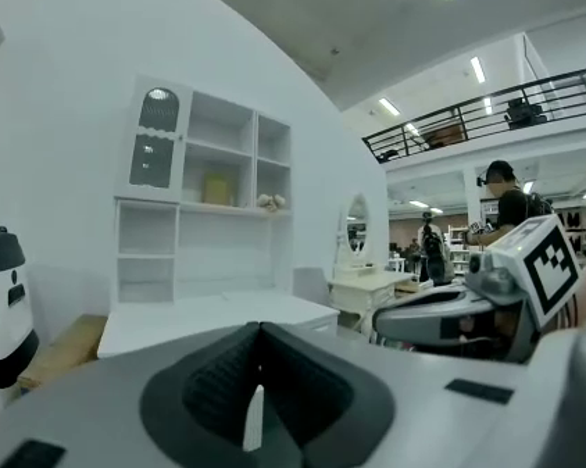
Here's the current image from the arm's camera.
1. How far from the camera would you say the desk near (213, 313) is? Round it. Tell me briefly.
0.9 m or so.
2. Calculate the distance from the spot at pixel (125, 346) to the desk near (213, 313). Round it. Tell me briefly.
That's roughly 0.4 m.
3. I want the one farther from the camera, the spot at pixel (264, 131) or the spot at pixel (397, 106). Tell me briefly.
I think the spot at pixel (397, 106).
